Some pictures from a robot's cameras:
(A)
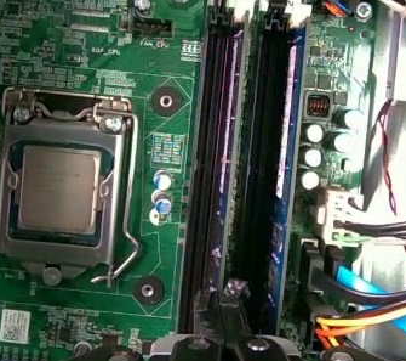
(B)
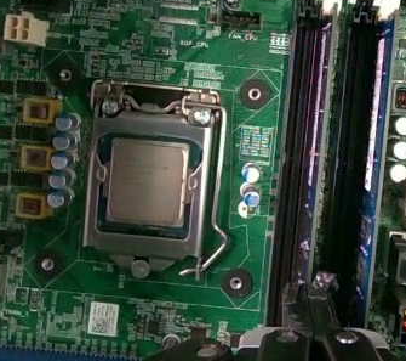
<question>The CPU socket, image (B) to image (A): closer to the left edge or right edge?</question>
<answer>Left edge.</answer>
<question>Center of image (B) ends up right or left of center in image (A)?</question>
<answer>Left.</answer>
